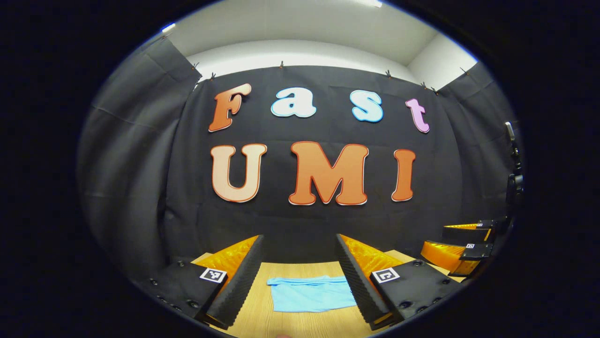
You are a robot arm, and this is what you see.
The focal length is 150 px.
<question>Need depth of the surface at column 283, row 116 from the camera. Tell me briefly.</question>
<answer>The estimated depth of the surface at column 283, row 116 from the camera is 26.0 inches.</answer>
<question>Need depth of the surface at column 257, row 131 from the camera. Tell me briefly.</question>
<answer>The distance between the lens and the surface at column 257, row 131 is 25.6 inches.</answer>
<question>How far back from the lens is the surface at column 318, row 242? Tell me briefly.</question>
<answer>Looking through the camera, the surface at column 318, row 242 is about 24.5 inches away.</answer>
